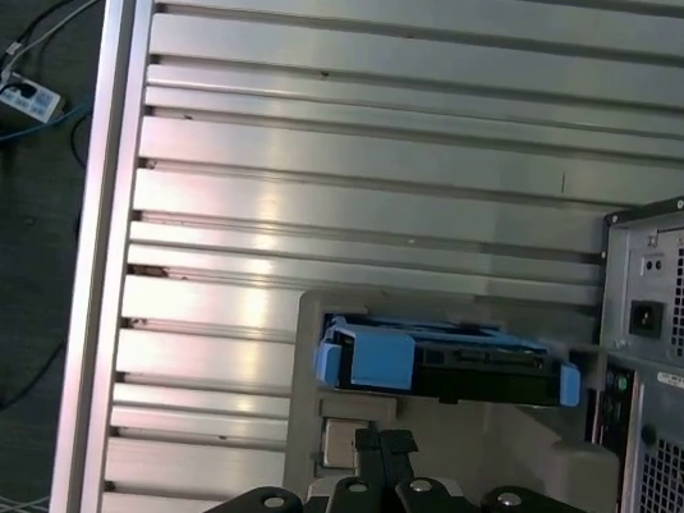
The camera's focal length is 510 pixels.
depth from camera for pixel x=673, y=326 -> 12.3 in
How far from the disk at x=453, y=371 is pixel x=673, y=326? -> 7.2 in
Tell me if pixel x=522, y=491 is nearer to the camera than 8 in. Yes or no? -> yes
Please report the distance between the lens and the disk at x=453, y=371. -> 8.8 in
